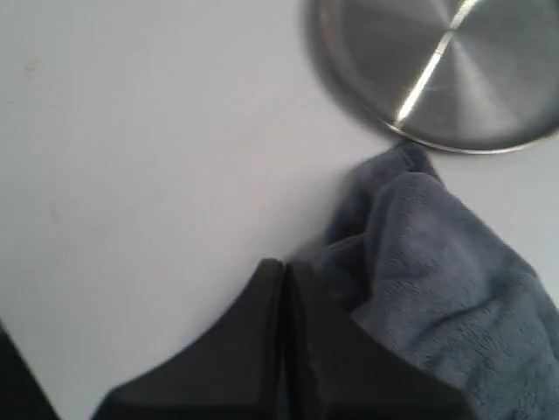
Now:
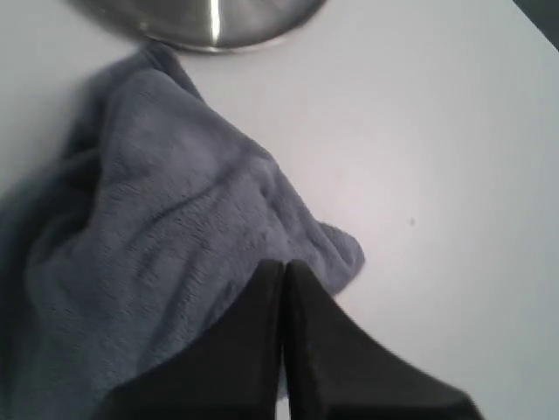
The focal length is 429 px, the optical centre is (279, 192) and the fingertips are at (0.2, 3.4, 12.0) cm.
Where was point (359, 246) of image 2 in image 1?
out of view
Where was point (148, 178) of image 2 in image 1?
[427, 279]
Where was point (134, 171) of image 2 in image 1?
[413, 269]
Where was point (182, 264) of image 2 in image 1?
[466, 379]
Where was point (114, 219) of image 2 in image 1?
[399, 314]
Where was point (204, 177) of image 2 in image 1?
[480, 288]
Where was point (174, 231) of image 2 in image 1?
[456, 340]
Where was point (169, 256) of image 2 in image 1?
[452, 366]
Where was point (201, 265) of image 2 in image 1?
[485, 385]
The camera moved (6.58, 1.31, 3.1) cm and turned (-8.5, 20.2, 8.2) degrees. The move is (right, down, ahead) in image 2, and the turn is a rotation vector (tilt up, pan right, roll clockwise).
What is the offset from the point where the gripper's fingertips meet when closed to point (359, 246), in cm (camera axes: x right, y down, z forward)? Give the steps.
In image 1: out of view, so can't triangulate
Depth by eye ≈ 33.4 cm
Right of the camera = (x - centre x) · depth / focal length = (359 - 279) · 33.4 / 429 = 6.2 cm
Down from the camera = (y - centre y) · depth / focal length = (246 - 192) · 33.4 / 429 = 4.2 cm
Offset = (right, down, depth) - fingertips = (6.2, 4.2, 33.4) - (0.2, 3.4, 12.0) = (6.0, 0.8, 21.4) cm
Between the fingers? no
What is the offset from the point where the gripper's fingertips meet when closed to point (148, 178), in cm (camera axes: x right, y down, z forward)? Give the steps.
In image 1: (427, 279)
Lens distortion: small
With the camera's turn undone = (427, 279) rotated by (8.5, -20.2, -8.2) degrees = (275, 201)
Parallax in x = 275 - 148 = 127 px
Pixels from centre = 275 - 279 = -4 px
Depth = (focal length · move right - pixels from centre · move ahead) / parallax = (429 · 6.58 - (-4) · 3.1) / 127 = (2822.82 - (-12.4)) / 127 = 2835.22 / 127 = 22.3 cm
Right of the camera = (x - centre x) · depth / focal length = (148 - 279) · 22.3 / 429 = -6.8 cm
Down from the camera = (y - centre y) · depth / focal length = (178 - 192) · 22.3 / 429 = -0.7 cm
Offset = (right, down, depth) - fingertips = (-6.8, -0.7, 22.3) - (0.2, 3.4, 12.0) = (-7.0, -4.1, 10.3) cm
Between the fingers? no
